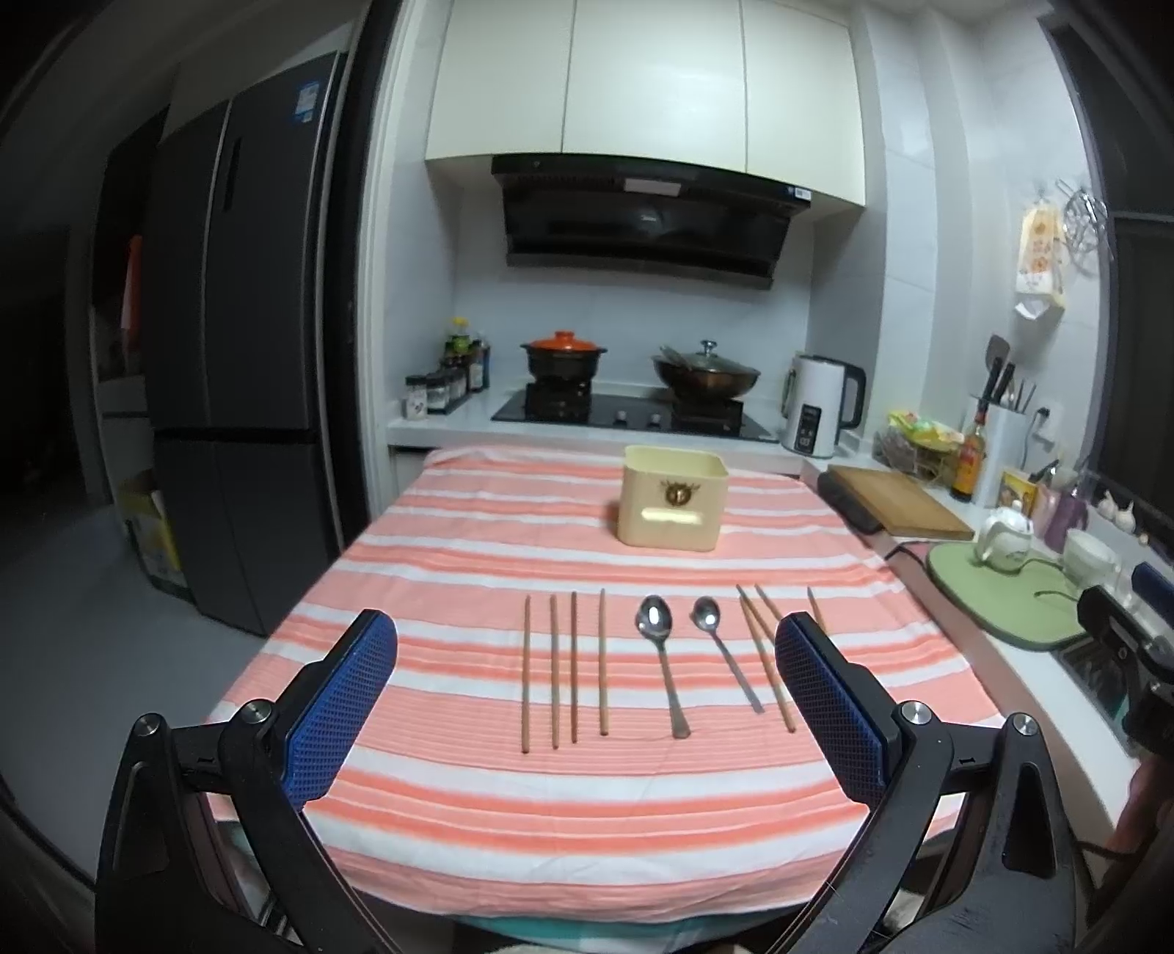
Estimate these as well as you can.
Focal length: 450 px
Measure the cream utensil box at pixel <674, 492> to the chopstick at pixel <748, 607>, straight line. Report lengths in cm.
around 20 centimeters

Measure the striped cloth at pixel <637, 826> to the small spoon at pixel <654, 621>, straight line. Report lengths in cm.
around 26 centimeters

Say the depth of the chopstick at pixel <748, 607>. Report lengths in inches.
around 22 inches

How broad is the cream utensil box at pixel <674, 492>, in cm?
around 16 centimeters

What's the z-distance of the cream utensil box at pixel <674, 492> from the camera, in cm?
around 66 centimeters

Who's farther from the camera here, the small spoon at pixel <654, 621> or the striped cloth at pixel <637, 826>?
the small spoon

